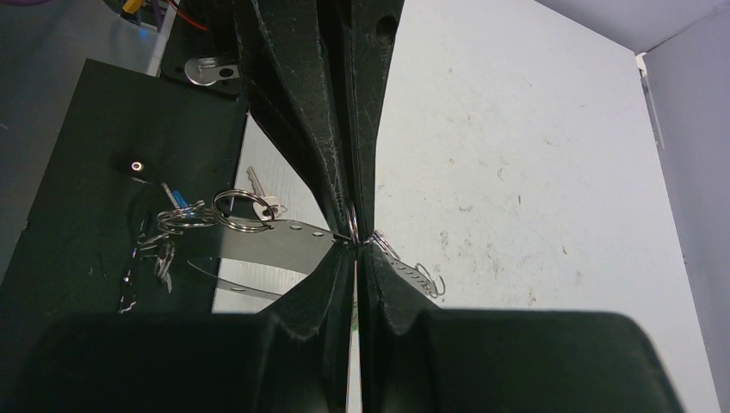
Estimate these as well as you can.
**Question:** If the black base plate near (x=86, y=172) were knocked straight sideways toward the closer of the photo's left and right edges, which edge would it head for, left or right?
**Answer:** left

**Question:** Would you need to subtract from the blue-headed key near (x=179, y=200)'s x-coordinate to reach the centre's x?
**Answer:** no

